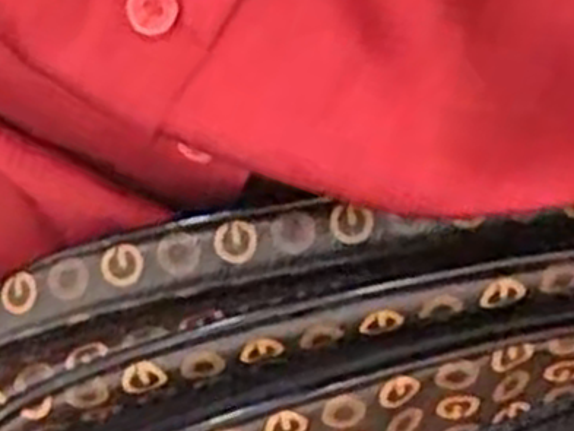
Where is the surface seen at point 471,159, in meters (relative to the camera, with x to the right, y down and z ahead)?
(0.036, -0.011, 0.233)

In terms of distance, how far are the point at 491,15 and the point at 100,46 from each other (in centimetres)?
9.0

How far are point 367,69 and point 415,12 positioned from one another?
0.052 ft

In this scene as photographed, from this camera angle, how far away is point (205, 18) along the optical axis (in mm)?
255

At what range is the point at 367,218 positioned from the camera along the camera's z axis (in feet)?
0.916

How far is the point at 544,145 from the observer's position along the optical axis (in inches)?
9.15

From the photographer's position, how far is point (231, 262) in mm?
278

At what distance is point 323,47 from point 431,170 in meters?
0.035

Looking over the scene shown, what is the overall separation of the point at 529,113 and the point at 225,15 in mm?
69

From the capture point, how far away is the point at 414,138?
0.770 ft

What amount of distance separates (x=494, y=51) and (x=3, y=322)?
5.46 inches

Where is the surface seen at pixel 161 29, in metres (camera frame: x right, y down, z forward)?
(-0.028, -0.041, 0.259)

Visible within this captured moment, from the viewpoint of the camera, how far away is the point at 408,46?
0.761ft

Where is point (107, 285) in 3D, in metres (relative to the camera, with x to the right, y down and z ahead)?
(-0.044, 0.017, 0.279)

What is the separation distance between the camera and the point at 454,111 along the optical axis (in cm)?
23.2

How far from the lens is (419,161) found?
23.5 centimetres

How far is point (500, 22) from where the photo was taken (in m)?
0.230
